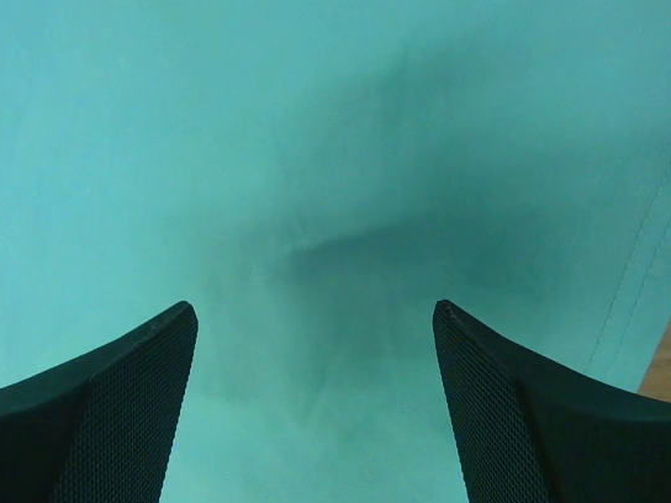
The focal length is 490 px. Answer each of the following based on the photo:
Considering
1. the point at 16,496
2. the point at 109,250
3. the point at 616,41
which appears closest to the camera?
the point at 16,496

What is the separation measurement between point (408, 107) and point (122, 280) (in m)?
0.139

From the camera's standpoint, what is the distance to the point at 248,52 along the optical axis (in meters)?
0.165

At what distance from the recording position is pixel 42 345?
0.232 metres

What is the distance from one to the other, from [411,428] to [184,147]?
0.456 feet

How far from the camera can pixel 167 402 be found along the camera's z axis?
12.4 cm

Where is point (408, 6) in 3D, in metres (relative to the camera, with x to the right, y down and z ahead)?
(0.023, -0.075, 0.147)

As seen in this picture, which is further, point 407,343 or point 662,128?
point 407,343

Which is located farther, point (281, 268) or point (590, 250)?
point (281, 268)

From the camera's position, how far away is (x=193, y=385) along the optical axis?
0.213 m

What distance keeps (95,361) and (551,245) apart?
0.440 ft

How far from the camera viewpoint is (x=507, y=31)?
0.466 feet

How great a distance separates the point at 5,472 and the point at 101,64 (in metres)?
0.161

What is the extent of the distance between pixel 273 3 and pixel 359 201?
0.072m

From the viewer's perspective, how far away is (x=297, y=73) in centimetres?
16.2

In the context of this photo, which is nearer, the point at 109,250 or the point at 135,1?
the point at 135,1

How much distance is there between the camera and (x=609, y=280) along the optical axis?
15.4 centimetres

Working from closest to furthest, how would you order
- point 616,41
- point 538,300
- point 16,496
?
point 16,496
point 616,41
point 538,300

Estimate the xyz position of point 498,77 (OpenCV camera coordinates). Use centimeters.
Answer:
(5.0, -5.3, 14.6)

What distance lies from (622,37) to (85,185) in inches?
7.79

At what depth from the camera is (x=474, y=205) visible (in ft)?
0.521

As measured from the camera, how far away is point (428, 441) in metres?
0.189

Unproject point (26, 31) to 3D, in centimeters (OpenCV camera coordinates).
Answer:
(-12.1, -8.6, 18.6)
